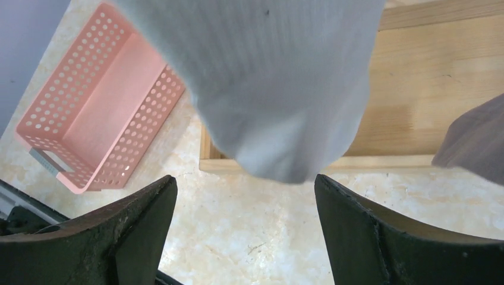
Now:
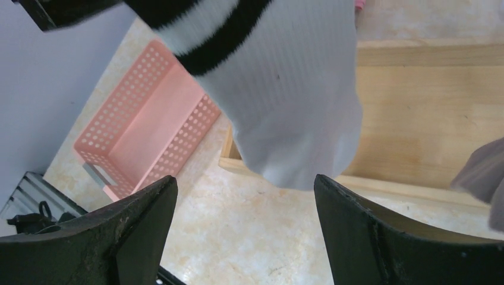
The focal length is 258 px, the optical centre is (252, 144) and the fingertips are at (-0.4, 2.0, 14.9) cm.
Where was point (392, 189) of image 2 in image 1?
[384, 163]
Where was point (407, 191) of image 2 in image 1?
[398, 163]
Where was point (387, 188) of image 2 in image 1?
[379, 163]
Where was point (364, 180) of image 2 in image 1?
[354, 159]
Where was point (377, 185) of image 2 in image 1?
[368, 162]
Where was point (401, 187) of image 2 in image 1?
[393, 160]
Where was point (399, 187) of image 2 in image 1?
[391, 160]
